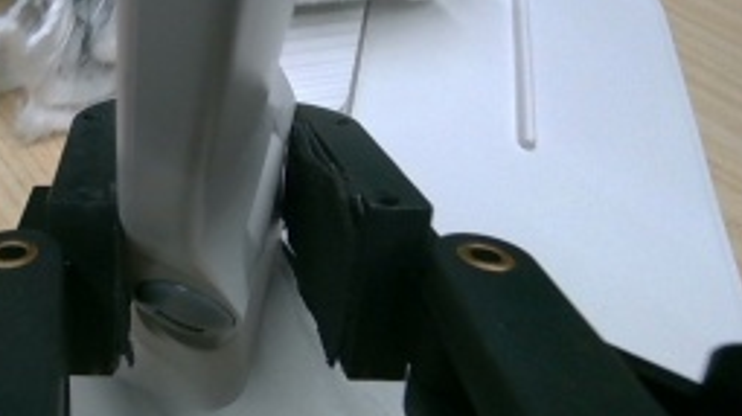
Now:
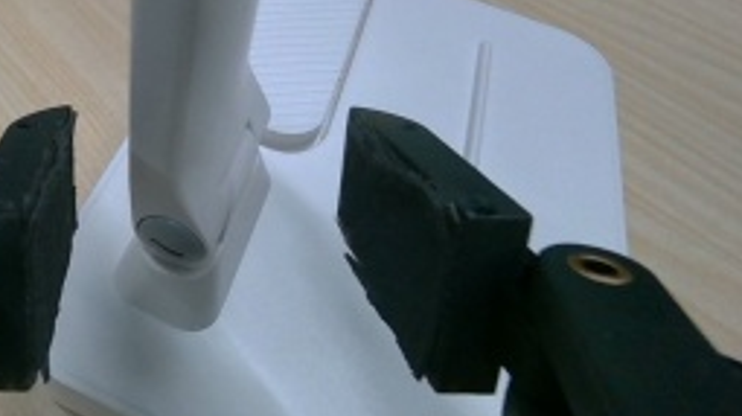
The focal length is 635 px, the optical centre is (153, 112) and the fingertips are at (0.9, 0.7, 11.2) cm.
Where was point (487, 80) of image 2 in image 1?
[530, 29]
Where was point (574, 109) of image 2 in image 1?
[636, 60]
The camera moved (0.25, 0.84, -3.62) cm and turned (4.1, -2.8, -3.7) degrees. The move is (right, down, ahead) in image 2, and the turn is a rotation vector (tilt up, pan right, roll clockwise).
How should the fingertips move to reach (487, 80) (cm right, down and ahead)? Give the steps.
In image 1: (530, 29)
Lens distortion: small
Corrected for the turn = (530, 29) rotated by (-4.1, 2.8, 3.7) degrees = (574, 99)
Disparity in x = 574 - 487 = 87 px
Pixels from centre = 574 - 153 = 421 px
Depth = (focal length * move right - pixels from centre * move ahead) / disparity = (635 * 0.25 - 421 * (-3.62)) / 87 = (158.75 - (-1524.02)) / 87 = 1682.77 / 87 = 19.3 cm
Right of the camera = (x - centre x) * depth / focal length = (487 - 153) * 19.3 / 635 = 10.2 cm
Down from the camera = (y - centre y) * depth / focal length = (80 - 112) * 19.3 / 635 = -1.0 cm
Offset = (right, down, depth) - fingertips = (10.2, -1.0, 19.3) - (0.9, 0.7, 11.2) = (9.3, -1.7, 8.1) cm
Between the fingers? no
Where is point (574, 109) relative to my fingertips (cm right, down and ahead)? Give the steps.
In image 1: (636, 60)
Lens distortion: small
Corrected for the turn = (636, 60) rotated by (-4.1, 2.8, 3.7) degrees = (687, 138)
Disparity in x = 687 - 574 = 113 px
Pixels from centre = 687 - 153 = 534 px
Depth = (focal length * move right - pixels from centre * move ahead) / disparity = (635 * 0.25 - 534 * (-3.62)) / 113 = (158.75 - (-1933.08)) / 113 = 2091.83 / 113 = 18.5 cm
Right of the camera = (x - centre x) * depth / focal length = (574 - 153) * 18.5 / 635 = 12.3 cm
Down from the camera = (y - centre y) * depth / focal length = (109 - 112) * 18.5 / 635 = -0.1 cm
Offset = (right, down, depth) - fingertips = (12.3, -0.1, 18.5) - (0.9, 0.7, 11.2) = (11.4, -0.8, 7.3) cm
Between the fingers? no
